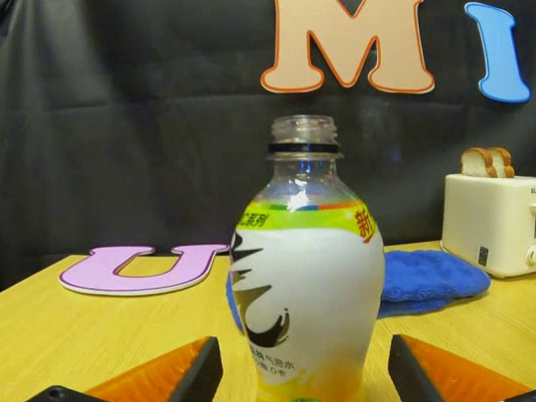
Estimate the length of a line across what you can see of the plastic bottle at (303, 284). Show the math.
True span ≈ 5.6 cm
Edges: (230, 281), (381, 289)
Span in the image = sqrt((381 - 230)^2 + (289 - 281)^2) = 151 px
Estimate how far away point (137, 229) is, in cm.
60.1
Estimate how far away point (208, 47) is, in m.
0.562
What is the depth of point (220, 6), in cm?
54.5
